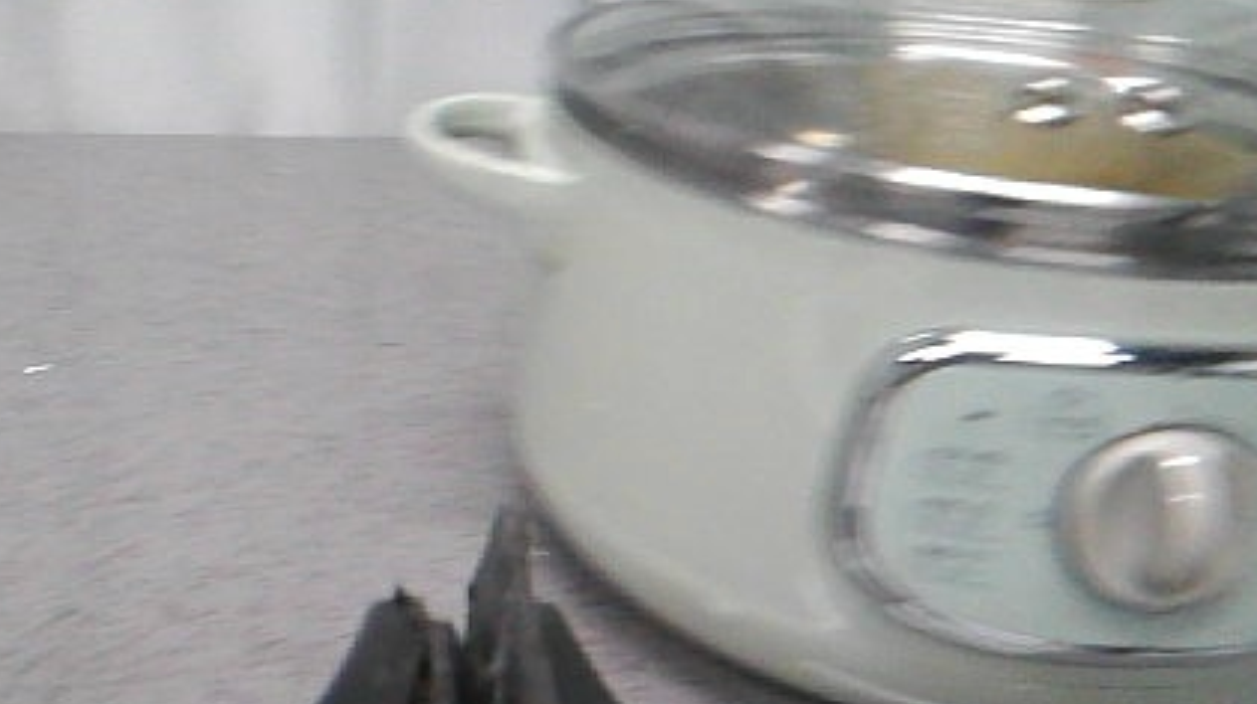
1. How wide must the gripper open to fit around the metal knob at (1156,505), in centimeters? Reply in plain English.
Close to 3.6 cm.
